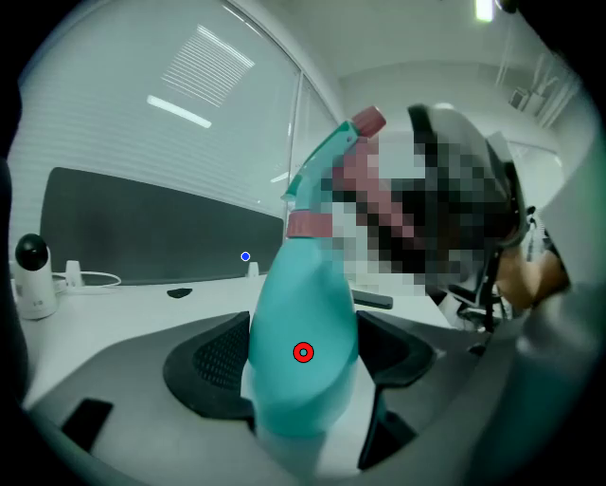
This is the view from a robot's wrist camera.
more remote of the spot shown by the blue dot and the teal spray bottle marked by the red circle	The spot shown by the blue dot.
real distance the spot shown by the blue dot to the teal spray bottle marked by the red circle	0.498 metres.
